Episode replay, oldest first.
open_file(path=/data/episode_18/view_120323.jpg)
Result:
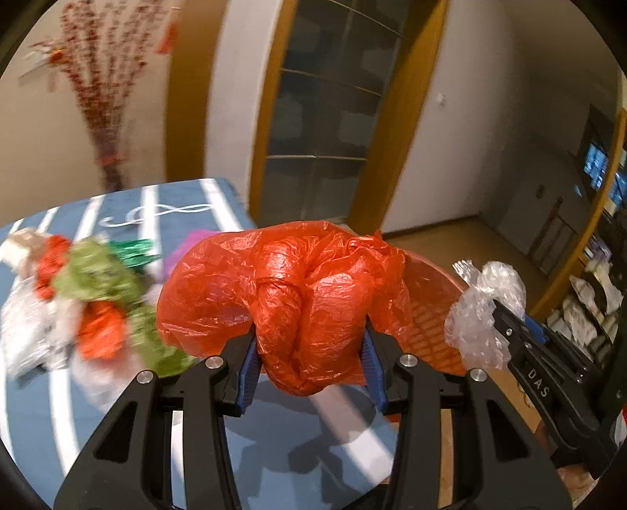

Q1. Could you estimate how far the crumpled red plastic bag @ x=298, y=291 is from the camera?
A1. Approximately 0.10 m.

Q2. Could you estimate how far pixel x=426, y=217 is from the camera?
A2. Approximately 2.18 m.

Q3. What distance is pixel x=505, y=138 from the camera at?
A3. Approximately 2.23 m.

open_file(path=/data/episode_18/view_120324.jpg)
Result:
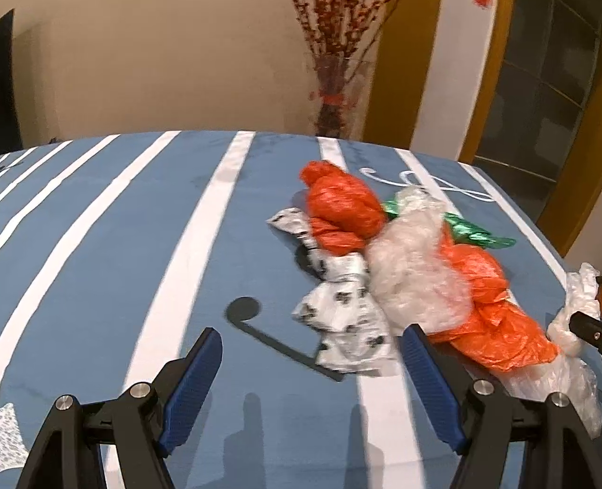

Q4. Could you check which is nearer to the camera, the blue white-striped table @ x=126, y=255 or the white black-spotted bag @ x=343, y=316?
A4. The white black-spotted bag.

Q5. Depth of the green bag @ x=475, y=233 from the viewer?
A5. Approximately 0.23 m.

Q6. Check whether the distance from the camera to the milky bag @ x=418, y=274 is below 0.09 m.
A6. No.

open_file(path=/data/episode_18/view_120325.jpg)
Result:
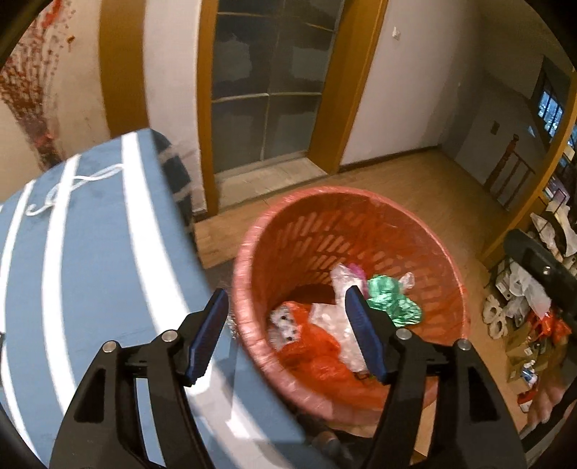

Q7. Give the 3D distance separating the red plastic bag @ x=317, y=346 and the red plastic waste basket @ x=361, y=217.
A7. Approximately 0.20 m.

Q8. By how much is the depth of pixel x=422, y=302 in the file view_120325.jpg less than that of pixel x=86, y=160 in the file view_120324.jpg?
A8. 0.08 m.

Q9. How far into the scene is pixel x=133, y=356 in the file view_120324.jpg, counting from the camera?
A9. Approximately 0.14 m.

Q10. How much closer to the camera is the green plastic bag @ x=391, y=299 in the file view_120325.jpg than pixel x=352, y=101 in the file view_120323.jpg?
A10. 1.02 m.

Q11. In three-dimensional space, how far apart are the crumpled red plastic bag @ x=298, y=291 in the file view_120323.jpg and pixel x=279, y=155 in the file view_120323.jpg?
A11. Approximately 1.37 m.

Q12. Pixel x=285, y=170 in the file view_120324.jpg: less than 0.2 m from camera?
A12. No.

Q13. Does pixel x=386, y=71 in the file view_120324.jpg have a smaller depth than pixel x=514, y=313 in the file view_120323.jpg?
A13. No.

